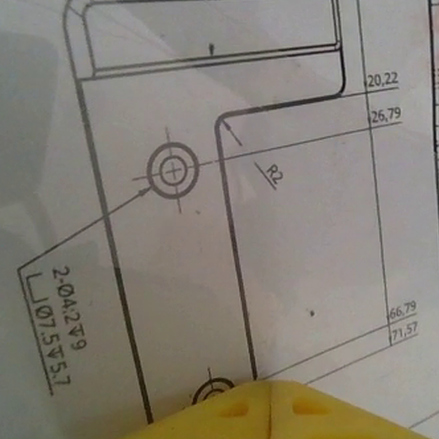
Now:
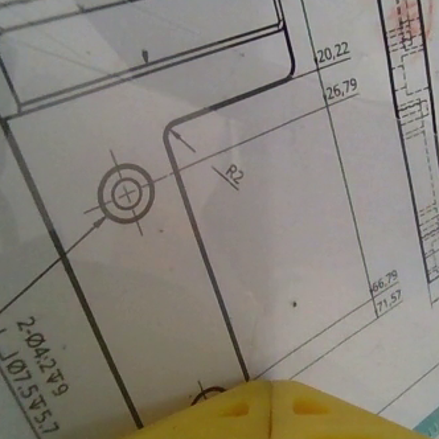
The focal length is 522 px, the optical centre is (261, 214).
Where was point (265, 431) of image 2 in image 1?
on the gripper
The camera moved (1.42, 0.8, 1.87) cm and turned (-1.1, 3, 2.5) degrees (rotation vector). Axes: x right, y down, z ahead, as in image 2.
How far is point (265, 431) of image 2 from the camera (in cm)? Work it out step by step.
Match in image 1: it moves with the camera, so can't triangulate
Depth by eye ~ 7.2 cm
